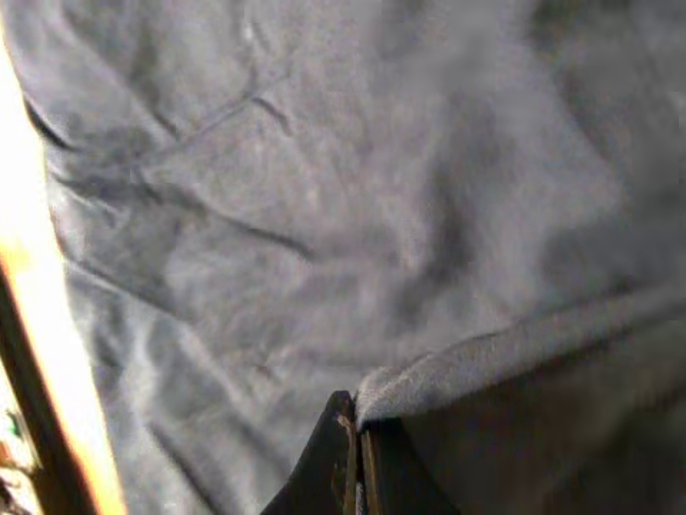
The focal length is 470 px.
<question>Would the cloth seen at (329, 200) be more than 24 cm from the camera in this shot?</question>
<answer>no</answer>
